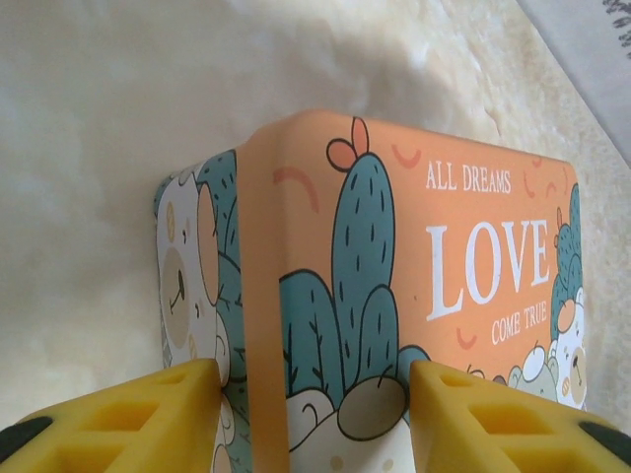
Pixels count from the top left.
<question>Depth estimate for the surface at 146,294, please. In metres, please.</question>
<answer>0.125 metres.</answer>
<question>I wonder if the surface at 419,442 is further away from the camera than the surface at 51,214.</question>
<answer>No.</answer>
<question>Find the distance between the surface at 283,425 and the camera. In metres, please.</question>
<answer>0.075 metres.</answer>
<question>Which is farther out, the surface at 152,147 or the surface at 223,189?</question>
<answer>The surface at 152,147.</answer>
